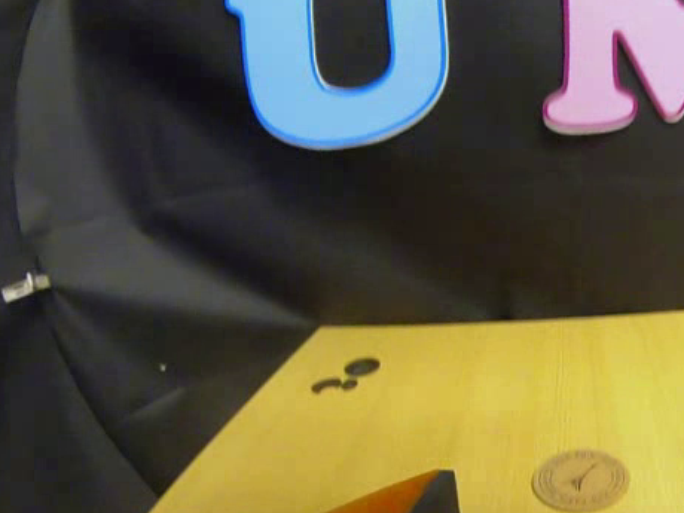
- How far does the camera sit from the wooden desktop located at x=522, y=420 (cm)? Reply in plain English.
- The distance between the lens and the wooden desktop located at x=522, y=420 is 48cm.
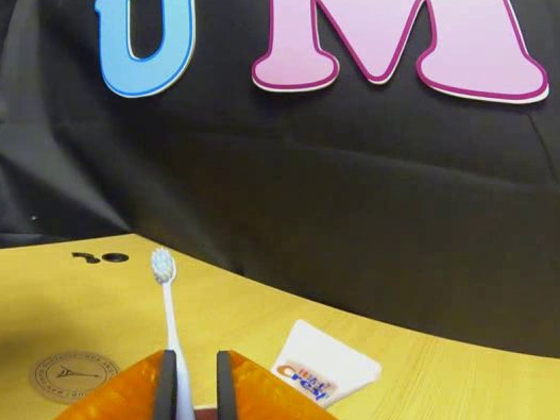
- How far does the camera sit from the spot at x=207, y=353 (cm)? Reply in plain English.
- The distance between the lens and the spot at x=207, y=353 is 32cm.
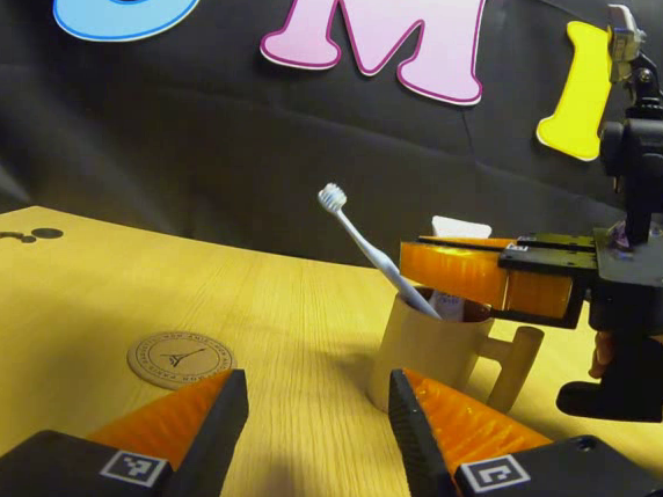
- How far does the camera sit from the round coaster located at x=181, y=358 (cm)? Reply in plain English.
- The distance between the lens and the round coaster located at x=181, y=358 is 29cm.
